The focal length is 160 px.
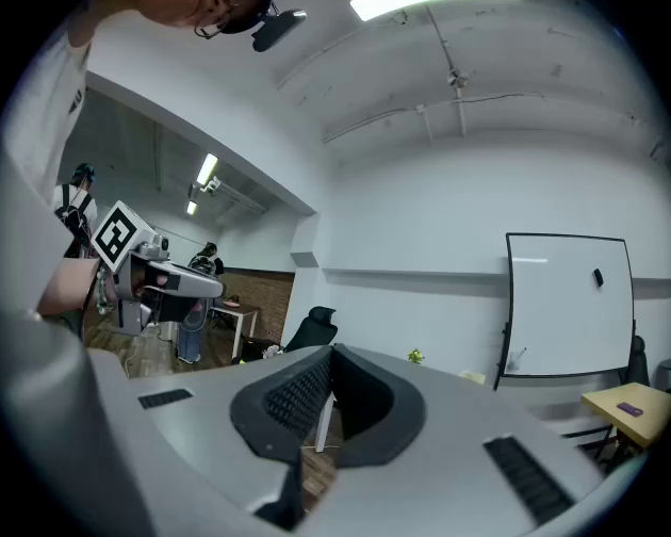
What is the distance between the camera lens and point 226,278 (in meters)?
3.850

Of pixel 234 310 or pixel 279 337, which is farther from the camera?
pixel 279 337

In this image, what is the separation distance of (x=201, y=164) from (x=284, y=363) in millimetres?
3469

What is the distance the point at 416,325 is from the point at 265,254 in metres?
2.504

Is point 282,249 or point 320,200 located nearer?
point 320,200

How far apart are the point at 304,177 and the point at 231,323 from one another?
3182 mm

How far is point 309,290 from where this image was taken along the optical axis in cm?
179.9

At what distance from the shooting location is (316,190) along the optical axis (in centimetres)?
183.4

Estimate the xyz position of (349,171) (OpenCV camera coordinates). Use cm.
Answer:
(19.4, -133.0, 199.2)

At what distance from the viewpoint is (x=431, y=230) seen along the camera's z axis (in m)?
1.210

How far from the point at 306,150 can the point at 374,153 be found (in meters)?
0.883

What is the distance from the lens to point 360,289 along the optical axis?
1.621 meters

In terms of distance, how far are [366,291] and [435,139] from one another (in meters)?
1.924

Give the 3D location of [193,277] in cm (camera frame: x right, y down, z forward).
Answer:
(-16.8, 1.1, 15.4)

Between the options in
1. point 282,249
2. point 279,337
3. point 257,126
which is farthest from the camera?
point 282,249

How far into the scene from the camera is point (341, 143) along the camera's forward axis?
72.52 inches

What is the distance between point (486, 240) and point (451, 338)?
805 millimetres

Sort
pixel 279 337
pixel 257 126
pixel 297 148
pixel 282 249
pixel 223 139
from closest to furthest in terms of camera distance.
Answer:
pixel 223 139 < pixel 257 126 < pixel 297 148 < pixel 279 337 < pixel 282 249

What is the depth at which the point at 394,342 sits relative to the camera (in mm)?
1298

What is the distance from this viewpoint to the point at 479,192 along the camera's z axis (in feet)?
3.346

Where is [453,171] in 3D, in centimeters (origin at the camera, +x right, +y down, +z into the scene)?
(112.5, -93.5, 119.3)

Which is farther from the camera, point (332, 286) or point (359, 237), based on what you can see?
point (332, 286)

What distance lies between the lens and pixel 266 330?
2.358 m
